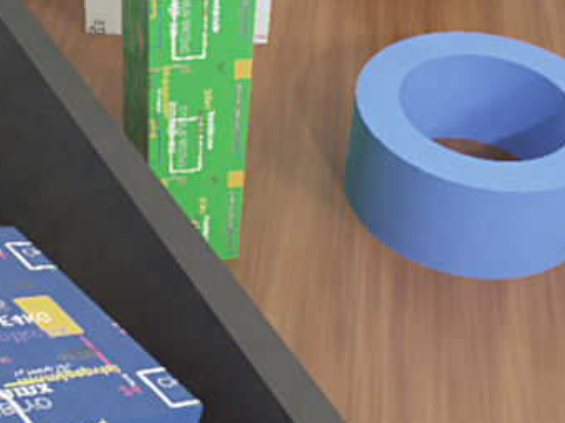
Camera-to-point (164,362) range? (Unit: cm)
around 32.5 centimetres
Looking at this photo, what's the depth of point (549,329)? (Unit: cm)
around 44.7 centimetres
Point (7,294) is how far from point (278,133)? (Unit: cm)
around 26.9 centimetres
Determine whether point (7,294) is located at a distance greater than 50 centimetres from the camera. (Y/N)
N
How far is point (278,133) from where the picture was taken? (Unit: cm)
around 52.7 centimetres
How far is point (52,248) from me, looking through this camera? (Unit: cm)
around 40.0 centimetres
